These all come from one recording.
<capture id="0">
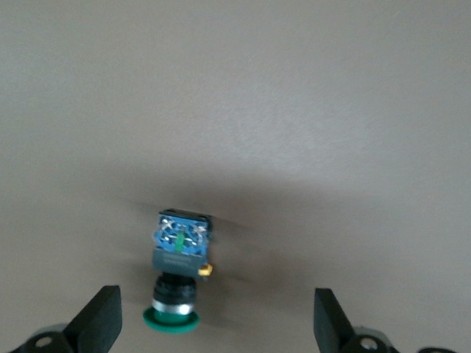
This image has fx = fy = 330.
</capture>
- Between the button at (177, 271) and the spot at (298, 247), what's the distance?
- Estimated: 88mm.
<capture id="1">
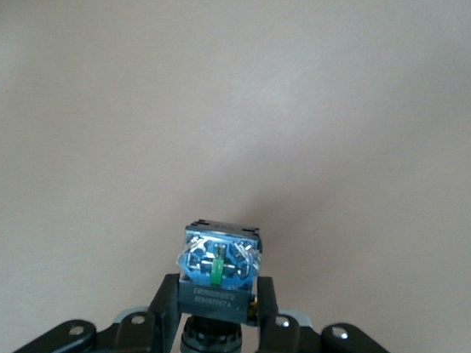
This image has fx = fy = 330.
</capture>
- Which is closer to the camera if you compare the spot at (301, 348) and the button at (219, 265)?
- Pretty sure it's the spot at (301, 348).
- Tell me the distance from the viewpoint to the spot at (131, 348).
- The camera is 101mm from the spot at (131, 348).
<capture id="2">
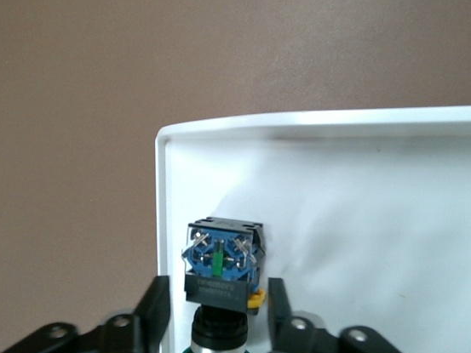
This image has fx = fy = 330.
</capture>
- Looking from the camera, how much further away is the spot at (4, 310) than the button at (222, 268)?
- Roughly 151mm.
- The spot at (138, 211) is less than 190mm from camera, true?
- no
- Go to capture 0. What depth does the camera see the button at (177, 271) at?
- Roughly 215mm.
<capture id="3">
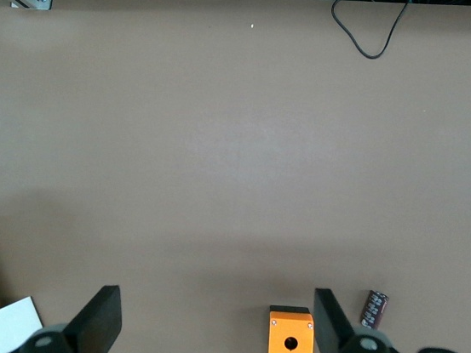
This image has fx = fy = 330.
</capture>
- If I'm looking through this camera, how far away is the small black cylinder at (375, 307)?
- It's roughly 558mm from the lens.
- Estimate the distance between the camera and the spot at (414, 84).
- Estimated at 587mm.
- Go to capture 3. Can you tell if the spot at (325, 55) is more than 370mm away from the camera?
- yes
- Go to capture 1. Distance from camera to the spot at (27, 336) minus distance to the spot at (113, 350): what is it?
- Around 272mm deeper.
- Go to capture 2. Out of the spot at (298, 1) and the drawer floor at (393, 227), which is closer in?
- Pretty sure it's the drawer floor at (393, 227).
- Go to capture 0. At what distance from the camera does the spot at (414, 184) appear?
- Depth: 231mm.
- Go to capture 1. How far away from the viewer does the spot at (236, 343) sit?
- I'd say 148mm.
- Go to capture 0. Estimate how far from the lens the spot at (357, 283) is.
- The depth is 237mm.
